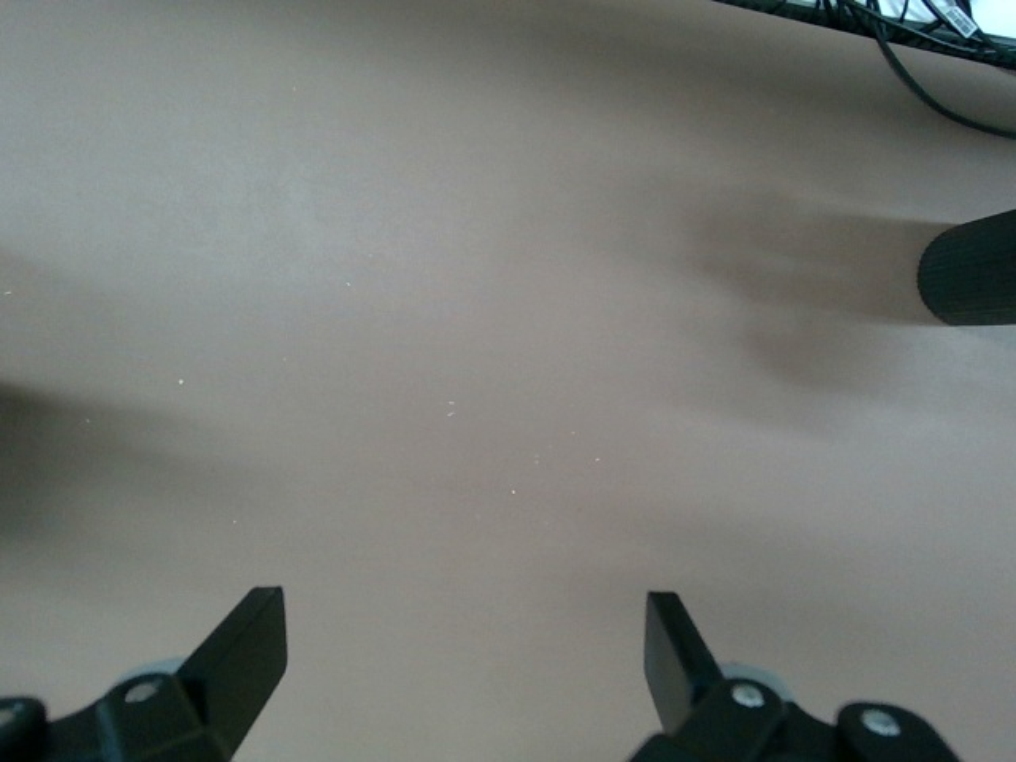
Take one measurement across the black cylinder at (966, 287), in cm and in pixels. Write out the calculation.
True size: about 8.8 cm
Edges: (966, 224), (966, 324)
Size in pixels = 324 - 224 = 100 px
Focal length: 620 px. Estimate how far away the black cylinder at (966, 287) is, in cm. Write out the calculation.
Depth = focal length * true size / size in pixels = 620 * 8.8 / 100 = 54.6 cm
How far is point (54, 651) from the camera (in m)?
0.620
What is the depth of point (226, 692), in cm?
11.9
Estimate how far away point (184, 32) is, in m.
0.573
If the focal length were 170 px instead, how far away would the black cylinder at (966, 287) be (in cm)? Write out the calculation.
Depth = focal length * true size / size in pixels = 170 * 8.8 / 100 = 15.0 cm
